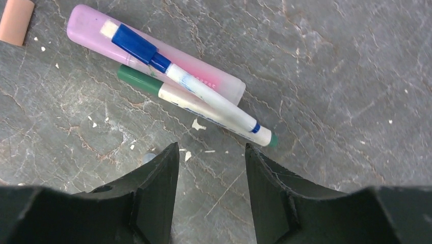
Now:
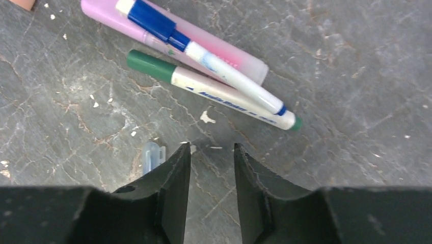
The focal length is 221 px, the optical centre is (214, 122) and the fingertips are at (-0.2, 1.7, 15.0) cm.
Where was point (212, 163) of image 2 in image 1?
[207, 165]
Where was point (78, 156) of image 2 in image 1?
[85, 172]
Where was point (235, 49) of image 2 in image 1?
[213, 68]
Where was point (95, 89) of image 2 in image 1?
[92, 110]
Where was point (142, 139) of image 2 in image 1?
[141, 151]
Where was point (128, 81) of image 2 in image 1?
[121, 100]
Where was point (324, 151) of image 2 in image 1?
[312, 144]
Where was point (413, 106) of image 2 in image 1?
[395, 92]
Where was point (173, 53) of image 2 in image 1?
[155, 75]
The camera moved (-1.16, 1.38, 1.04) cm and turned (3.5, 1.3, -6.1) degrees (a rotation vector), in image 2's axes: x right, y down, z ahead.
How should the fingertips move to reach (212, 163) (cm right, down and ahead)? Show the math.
Match in image 1: (207, 165)
Lens distortion: small
Without the rotation = (207, 165) rotated by (-3.5, -1.3, 6.1) degrees = (197, 178)
Shift in x = 197 - 212 = -15 px
Pixels from centre = 197 - 214 = -17 px
Depth = (focal length * move right - pixels from centre * move ahead) / shift = (221 * (-1.16) - (-17) * 1.04) / (-15) = (-256.36 - (-17.68)) / (-15) = -238.68 / (-15) = 15.9 cm
Right of the camera = (x - centre x) * depth / focal length = (212 - 214) * 15.9 / 221 = -0.1 cm
Down from the camera = (y - centre y) * depth / focal length = (163 - 122) * 15.9 / 221 = 2.9 cm
From the fingertips = (right, down, depth) - fingertips = (-0.1, 2.9, 15.9) - (-0.2, 1.7, 15.0) = (0.1, 1.2, 0.9) cm
Would the fingertips close on that exact spot? maybe
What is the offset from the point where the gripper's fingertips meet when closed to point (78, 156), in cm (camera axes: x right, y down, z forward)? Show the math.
Match in image 1: (85, 172)
Lens distortion: small
Without the rotation = (85, 172) rotated by (-3.5, -1.3, 6.1) degrees = (71, 172)
Shift in y = 172 - 156 = 16 px
Pixels from centre = 172 - 122 = 50 px
Depth = (focal length * move down - pixels from centre * move ahead) / shift = (221 * 1.38 - 50 * 1.04) / 16 = (304.98 - 52) / 16 = 252.98 / 16 = 15.8 cm
Right of the camera = (x - centre x) * depth / focal length = (78 - 214) * 15.8 / 221 = -9.7 cm
Down from the camera = (y - centre y) * depth / focal length = (156 - 122) * 15.8 / 221 = 2.4 cm
From the fingertips = (right, down, depth) - fingertips = (-9.7, 2.4, 15.8) - (-0.2, 1.7, 15.0) = (-9.5, 0.7, 0.8) cm
Would the fingertips close on that exact spot? no
